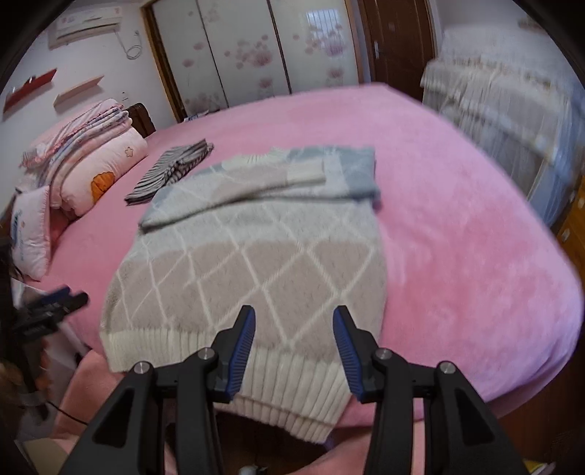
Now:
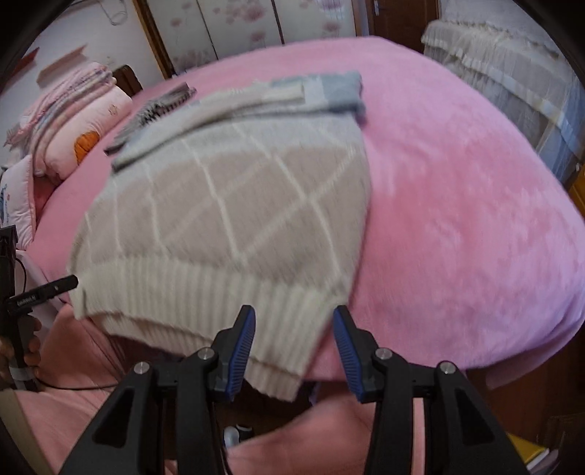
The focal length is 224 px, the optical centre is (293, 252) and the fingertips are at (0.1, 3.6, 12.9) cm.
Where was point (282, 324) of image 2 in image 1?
[321, 389]
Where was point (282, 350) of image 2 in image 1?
[320, 407]
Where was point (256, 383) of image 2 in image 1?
[295, 432]
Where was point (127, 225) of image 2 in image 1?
[172, 300]
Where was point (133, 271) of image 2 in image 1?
[185, 345]
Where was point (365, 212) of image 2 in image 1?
[383, 307]
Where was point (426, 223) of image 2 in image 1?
[429, 309]
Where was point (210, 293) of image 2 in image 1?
[263, 368]
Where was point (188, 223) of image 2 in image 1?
[238, 308]
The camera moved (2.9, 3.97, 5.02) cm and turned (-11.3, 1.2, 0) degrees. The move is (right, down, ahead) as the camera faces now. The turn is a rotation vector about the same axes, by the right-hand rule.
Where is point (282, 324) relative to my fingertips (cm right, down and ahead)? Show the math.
Match in image 1: (321, 389)
Lens distortion: too large to triangulate
Depth by eye ≈ 14.4 cm
Right of the camera ≈ -0.8 cm
Down from the camera ≈ 4.8 cm
From the fingertips = (right, down, depth) - fingertips = (-0.8, 4.8, 14.4) - (0.1, 3.6, 12.9) = (-0.9, 1.2, 1.5) cm
Between the fingers? maybe
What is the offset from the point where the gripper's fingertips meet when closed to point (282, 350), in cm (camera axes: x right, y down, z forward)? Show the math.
Match in image 1: (320, 407)
Lens distortion: too large to triangulate
Depth by eye ≈ 14.2 cm
Right of the camera ≈ -0.8 cm
Down from the camera ≈ 6.7 cm
From the fingertips = (right, down, depth) - fingertips = (-0.8, 6.7, 14.2) - (0.1, 3.6, 12.9) = (-0.9, 3.1, 1.3) cm
Between the fingers? no
